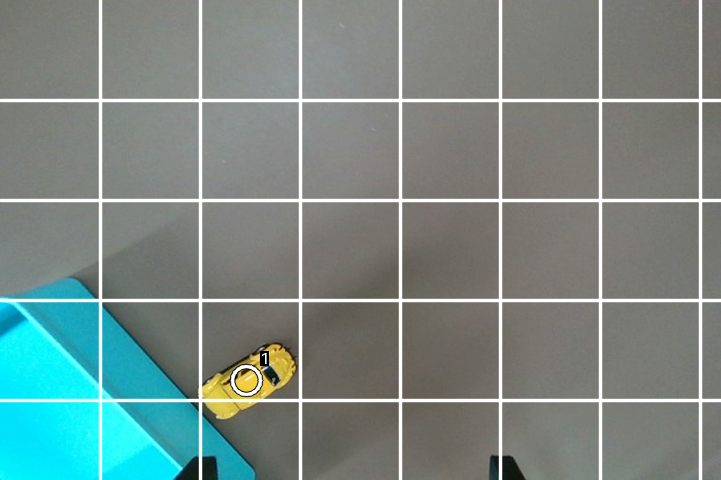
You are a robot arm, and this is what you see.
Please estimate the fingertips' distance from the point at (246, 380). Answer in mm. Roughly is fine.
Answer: About 334 mm
